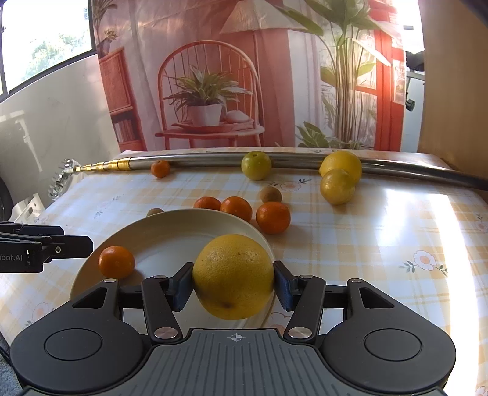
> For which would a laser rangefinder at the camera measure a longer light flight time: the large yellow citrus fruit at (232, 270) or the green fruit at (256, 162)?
the green fruit
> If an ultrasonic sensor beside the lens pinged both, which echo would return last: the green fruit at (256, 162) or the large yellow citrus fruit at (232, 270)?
the green fruit
